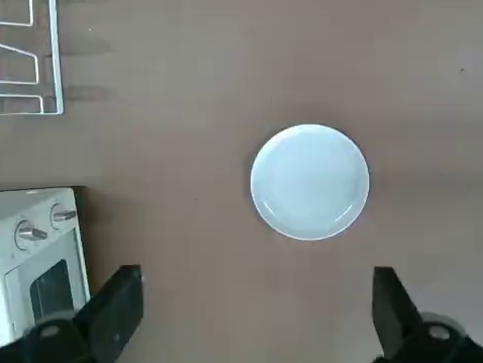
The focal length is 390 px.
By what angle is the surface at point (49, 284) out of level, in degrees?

89

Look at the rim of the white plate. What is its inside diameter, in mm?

169

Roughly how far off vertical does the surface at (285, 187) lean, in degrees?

90

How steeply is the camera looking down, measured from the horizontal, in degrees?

75

